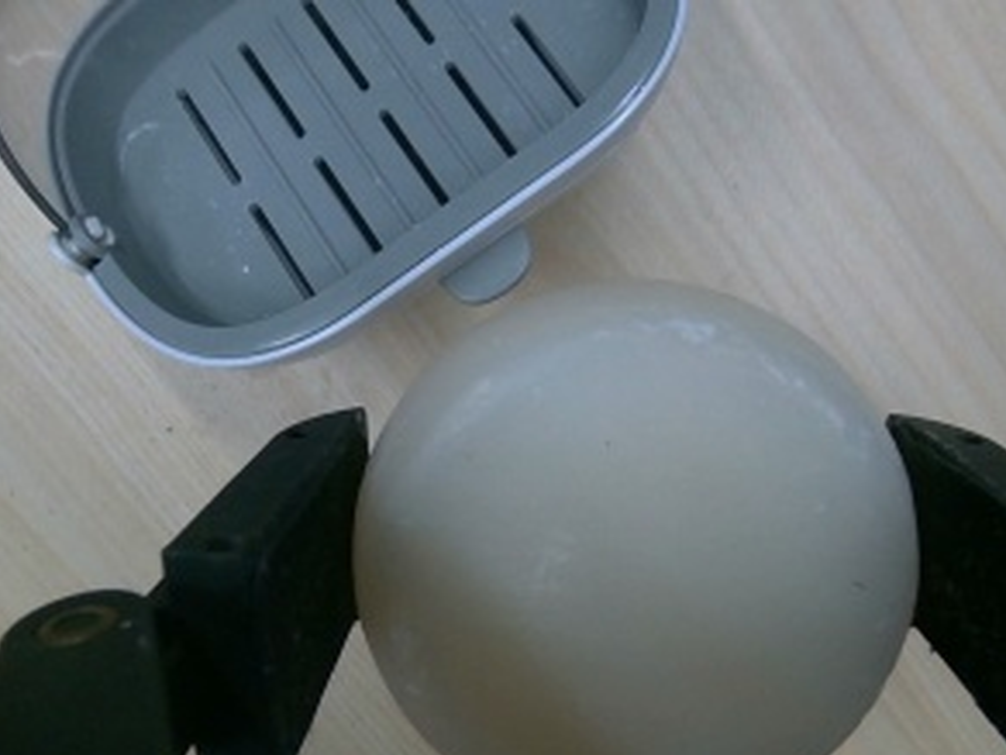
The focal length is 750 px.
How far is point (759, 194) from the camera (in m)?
0.19
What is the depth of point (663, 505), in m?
0.07
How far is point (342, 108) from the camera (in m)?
0.15
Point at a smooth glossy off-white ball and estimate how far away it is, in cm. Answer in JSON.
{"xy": [635, 546], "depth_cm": 7.3}
